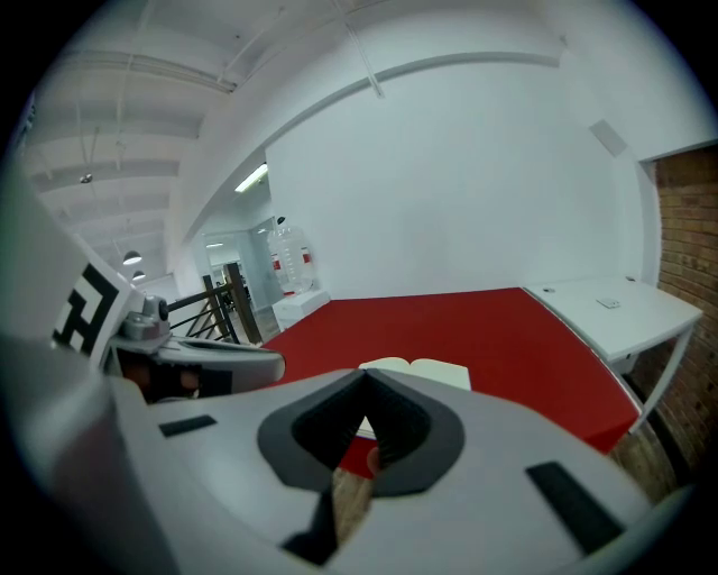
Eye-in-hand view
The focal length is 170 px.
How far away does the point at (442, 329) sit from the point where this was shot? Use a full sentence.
Relative to the camera, the point at (442, 329) sits at a depth of 57.4 cm.

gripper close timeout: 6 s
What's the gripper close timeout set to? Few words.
6 s

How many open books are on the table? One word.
One

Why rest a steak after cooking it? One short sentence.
Resting helps the meat hold on to its juices when it's cut.

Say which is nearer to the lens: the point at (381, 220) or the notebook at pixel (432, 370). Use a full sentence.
Comparing the point at (381, 220) and the notebook at pixel (432, 370), the smaller distance from the camera belongs to the notebook at pixel (432, 370).

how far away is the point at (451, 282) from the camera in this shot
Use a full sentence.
The point at (451, 282) sits 86.7 cm from the camera.

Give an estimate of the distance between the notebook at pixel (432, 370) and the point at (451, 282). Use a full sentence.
The estimated distance from the point at (451, 282) to the notebook at pixel (432, 370) is 62.4 cm.

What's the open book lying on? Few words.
The red tabletop

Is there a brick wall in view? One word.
Yes

